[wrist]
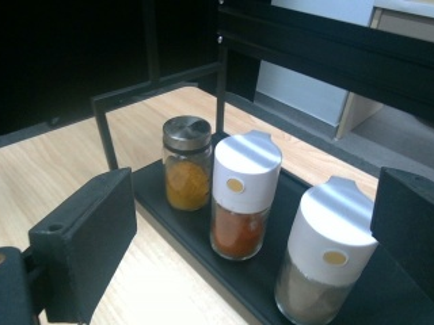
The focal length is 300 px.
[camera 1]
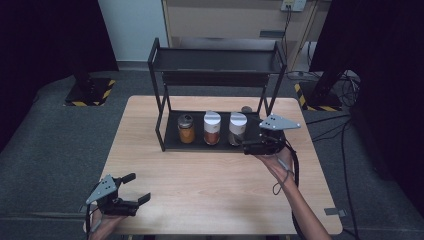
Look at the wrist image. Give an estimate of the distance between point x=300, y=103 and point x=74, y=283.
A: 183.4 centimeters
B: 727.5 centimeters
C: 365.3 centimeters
A
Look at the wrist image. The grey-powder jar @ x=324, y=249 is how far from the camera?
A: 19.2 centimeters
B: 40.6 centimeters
A
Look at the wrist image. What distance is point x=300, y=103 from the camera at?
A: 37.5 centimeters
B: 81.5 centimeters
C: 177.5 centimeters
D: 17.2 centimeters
C
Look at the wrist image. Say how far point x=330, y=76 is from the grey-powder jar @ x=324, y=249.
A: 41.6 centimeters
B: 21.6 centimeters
B
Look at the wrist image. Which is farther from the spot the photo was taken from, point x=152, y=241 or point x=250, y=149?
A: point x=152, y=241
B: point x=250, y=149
A
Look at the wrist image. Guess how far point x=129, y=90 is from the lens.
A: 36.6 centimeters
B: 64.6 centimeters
A
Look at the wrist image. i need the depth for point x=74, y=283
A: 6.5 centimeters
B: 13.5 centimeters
A
